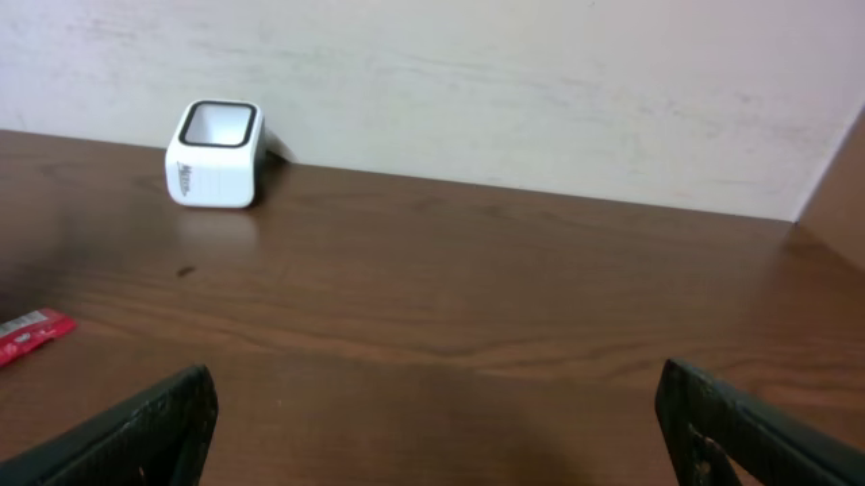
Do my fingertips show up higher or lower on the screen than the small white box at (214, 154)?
In the photo, the fingertips appear lower than the small white box at (214, 154).

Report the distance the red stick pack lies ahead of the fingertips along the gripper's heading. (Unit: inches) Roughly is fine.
Close to 7 inches.

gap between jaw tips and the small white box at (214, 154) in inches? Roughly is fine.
It's 17 inches.

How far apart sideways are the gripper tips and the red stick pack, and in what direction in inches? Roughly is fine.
About 11 inches left, I think.

